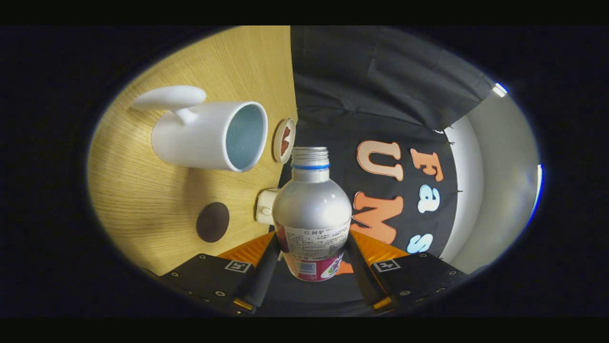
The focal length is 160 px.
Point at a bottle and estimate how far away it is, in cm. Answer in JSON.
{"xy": [311, 205], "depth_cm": 10.4}
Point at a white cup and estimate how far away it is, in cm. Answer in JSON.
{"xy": [222, 122], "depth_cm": 8.3}
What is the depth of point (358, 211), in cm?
82.7
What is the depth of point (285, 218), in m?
0.11
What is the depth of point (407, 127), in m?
0.87
